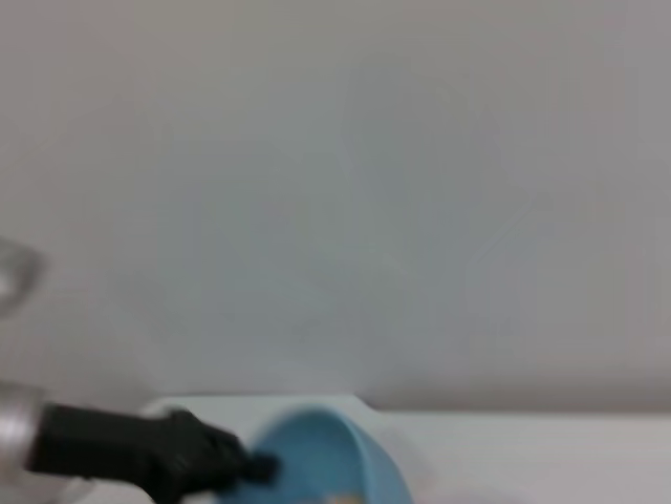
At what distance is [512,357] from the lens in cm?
55.4

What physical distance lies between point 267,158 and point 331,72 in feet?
0.346

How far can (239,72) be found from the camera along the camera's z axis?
0.509 meters

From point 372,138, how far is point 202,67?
151mm

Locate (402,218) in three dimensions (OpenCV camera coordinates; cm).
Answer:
(5.0, -2.9, 52.8)

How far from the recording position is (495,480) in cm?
47.9

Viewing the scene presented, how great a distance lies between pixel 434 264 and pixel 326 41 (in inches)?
7.85

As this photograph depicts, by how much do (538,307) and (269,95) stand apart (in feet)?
0.909

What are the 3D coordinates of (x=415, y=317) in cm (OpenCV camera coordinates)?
(6.7, 5.9, 58.2)

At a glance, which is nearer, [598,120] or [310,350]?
[598,120]

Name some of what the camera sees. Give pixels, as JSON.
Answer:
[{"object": "blue bowl", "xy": [330, 463]}]

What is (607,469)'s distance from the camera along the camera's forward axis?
1.450ft

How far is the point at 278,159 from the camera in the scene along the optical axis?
0.545m

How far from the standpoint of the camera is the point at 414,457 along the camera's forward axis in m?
0.541

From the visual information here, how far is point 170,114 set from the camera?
560mm

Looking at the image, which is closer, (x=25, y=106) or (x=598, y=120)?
(x=598, y=120)

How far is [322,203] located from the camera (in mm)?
556

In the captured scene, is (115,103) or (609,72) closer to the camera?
(609,72)
